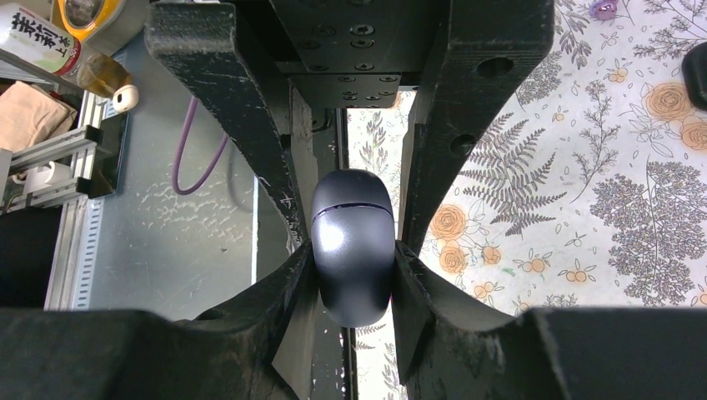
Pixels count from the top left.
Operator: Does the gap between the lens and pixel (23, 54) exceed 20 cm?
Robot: Yes
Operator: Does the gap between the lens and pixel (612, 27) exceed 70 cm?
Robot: No
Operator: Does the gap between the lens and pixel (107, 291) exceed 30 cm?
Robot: Yes
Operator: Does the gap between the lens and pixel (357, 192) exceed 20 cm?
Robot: No
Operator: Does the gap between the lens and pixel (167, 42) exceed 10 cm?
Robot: No
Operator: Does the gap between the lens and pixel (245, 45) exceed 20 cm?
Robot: No
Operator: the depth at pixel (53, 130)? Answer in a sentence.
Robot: The camera is separated from pixel (53, 130) by 109.7 cm.
